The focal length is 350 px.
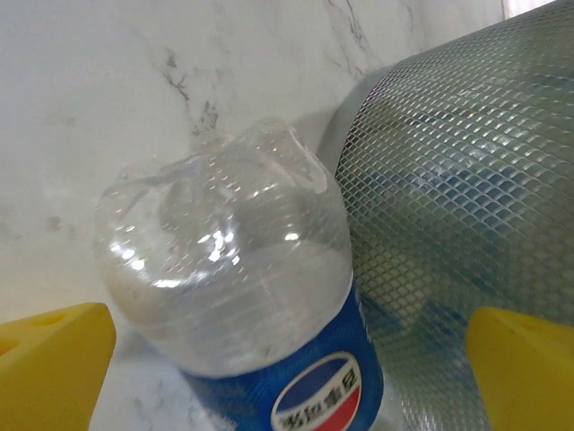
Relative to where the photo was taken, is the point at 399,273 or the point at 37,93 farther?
the point at 399,273

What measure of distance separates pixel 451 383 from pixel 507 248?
49 millimetres

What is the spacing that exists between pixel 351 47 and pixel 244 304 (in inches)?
5.76

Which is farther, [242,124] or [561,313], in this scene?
[242,124]

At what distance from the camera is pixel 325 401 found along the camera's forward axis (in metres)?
0.086

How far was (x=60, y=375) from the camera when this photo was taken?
0.249ft

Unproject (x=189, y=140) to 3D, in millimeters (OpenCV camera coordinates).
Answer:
(-33, -25, 120)

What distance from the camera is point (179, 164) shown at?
11.2 cm

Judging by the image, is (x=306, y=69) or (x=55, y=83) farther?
(x=306, y=69)

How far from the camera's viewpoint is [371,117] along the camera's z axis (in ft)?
0.497

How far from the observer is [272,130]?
0.139 metres

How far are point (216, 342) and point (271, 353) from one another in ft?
0.042

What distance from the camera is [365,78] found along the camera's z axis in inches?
7.17

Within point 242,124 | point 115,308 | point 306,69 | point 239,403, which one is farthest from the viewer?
point 306,69

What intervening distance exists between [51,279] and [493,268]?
0.123 metres

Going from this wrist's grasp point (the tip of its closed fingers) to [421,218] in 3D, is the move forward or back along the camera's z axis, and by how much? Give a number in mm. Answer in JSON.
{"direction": "forward", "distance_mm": 20}

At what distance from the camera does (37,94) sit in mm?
91

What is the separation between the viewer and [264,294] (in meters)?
0.081

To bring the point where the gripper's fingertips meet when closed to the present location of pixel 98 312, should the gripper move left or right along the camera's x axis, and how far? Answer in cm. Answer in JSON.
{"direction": "left", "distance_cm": 4.9}

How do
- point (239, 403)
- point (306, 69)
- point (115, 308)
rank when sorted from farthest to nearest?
1. point (306, 69)
2. point (115, 308)
3. point (239, 403)

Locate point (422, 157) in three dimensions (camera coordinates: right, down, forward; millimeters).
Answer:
(48, -20, 122)

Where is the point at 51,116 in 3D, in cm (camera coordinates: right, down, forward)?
(-6.3, -2.6, 9.4)

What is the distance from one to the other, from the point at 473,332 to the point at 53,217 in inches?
4.61

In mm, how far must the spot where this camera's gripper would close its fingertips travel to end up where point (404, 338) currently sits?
49

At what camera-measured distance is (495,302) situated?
99 millimetres

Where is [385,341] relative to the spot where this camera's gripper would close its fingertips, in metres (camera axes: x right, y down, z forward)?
(0.035, 0.016, 0.030)
